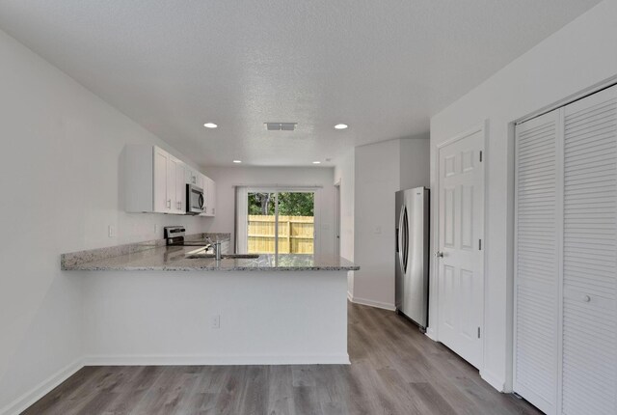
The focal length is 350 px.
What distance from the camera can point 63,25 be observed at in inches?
77.1

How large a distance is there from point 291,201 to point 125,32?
5.35 meters

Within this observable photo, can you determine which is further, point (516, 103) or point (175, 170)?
point (175, 170)

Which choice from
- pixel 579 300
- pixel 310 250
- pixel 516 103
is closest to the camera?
pixel 579 300

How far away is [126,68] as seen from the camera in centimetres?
249

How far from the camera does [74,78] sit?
2.72m

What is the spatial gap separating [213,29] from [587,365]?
2769 mm

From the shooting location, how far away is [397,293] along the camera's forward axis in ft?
15.2

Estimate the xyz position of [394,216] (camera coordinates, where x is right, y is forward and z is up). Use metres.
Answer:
(1.19, 4.81, -0.13)

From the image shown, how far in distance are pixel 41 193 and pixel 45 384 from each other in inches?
52.5

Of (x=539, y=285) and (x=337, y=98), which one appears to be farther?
(x=337, y=98)

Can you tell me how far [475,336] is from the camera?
9.41ft

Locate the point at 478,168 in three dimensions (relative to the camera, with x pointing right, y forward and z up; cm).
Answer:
(138, 284, 32)

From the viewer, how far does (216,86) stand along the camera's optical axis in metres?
2.81

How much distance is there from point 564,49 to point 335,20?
132 centimetres

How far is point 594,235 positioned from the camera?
6.11ft

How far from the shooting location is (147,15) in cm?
186

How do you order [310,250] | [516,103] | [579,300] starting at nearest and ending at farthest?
1. [579,300]
2. [516,103]
3. [310,250]

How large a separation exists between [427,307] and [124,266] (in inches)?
119

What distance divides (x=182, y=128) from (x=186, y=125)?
0.16m

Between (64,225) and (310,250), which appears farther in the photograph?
(310,250)

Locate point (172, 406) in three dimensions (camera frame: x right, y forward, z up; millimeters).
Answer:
(-900, 2305, -1313)

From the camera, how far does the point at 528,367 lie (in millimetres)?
2324
